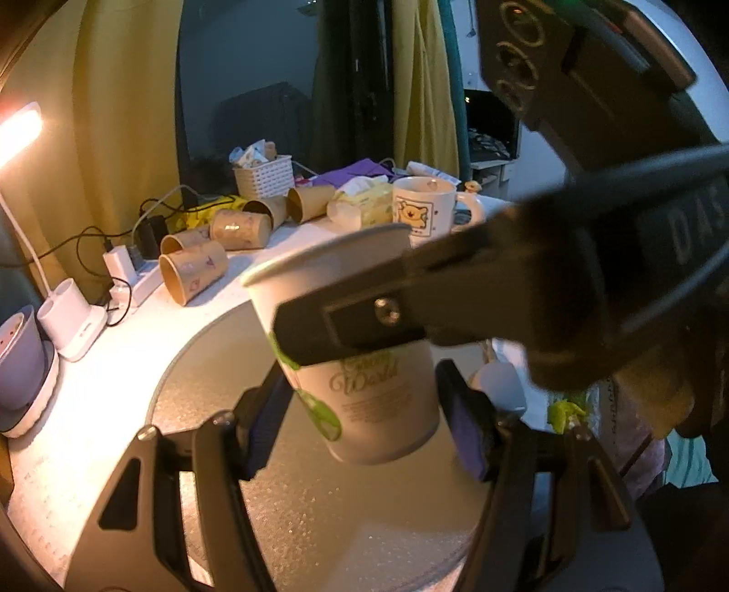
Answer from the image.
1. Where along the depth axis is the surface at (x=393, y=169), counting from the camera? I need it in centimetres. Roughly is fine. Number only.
65
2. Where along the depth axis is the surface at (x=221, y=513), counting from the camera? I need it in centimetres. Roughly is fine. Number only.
4
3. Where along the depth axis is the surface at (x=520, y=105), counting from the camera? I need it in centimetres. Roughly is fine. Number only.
9
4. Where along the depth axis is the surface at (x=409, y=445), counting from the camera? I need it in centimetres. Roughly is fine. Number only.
9
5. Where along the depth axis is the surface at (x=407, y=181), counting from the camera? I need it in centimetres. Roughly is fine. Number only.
42
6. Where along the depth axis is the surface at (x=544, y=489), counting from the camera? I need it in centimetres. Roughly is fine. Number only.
12
